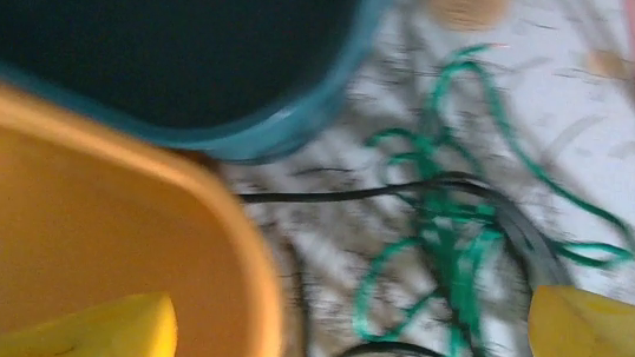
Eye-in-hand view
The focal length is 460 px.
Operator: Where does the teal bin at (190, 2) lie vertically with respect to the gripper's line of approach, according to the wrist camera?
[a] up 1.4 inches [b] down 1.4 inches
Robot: a
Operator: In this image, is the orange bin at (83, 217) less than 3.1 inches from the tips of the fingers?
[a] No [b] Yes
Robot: a
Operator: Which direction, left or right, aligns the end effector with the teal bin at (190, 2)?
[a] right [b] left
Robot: b
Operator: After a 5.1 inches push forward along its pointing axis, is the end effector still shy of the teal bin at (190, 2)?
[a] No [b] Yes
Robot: b
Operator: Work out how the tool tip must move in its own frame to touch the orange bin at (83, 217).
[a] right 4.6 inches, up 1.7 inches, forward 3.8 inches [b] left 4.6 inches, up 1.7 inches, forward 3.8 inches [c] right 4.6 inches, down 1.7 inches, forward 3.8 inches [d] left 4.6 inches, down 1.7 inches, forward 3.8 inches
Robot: d
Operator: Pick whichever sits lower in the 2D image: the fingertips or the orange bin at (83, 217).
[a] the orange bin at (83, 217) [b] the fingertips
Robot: b
